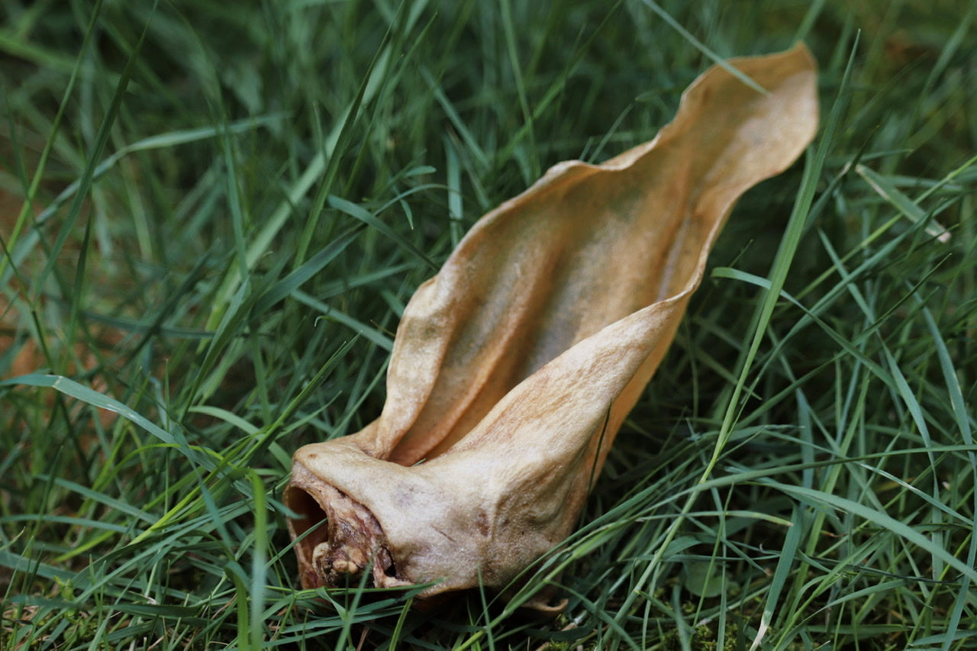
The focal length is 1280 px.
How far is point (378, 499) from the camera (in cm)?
22.6
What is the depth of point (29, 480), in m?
0.27
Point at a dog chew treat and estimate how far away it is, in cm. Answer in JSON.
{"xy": [538, 349], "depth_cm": 26.3}
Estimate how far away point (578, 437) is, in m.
0.23
